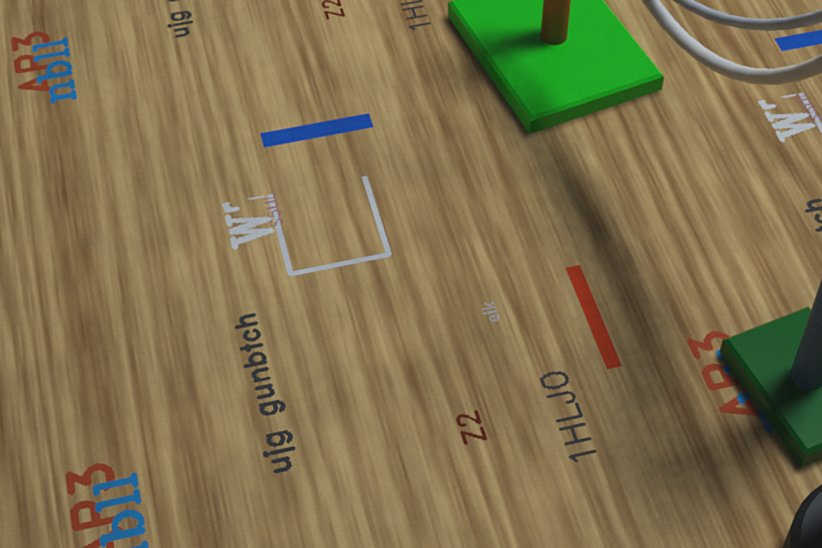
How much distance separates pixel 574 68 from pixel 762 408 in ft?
0.831

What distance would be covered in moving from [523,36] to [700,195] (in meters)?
0.154

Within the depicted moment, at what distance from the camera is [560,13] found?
893 mm

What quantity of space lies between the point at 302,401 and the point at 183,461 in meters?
0.068

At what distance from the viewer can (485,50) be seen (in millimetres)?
911

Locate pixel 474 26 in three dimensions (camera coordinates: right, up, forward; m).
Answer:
(0.040, 0.154, 0.924)

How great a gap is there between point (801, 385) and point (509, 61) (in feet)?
0.910

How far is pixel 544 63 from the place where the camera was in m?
0.903

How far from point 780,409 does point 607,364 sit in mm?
92

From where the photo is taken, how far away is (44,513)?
28.68 inches

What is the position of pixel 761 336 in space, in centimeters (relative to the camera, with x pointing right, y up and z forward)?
(18.3, -3.2, 77.4)

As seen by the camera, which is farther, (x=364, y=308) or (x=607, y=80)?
(x=607, y=80)

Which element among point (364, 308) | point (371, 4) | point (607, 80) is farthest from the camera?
point (371, 4)

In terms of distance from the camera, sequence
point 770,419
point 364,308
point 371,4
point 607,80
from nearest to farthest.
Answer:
point 770,419 < point 364,308 < point 607,80 < point 371,4

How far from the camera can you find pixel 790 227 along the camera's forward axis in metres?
0.840

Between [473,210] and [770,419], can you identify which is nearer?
[770,419]

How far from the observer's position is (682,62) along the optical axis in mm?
925

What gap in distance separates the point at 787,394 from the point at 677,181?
16.4 cm

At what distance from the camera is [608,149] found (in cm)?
87.9

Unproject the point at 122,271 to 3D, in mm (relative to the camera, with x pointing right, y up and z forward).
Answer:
(-160, 2, 823)

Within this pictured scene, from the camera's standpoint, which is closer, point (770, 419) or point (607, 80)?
point (770, 419)

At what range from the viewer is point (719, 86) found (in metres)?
0.911

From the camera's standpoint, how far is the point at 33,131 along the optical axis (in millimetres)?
891
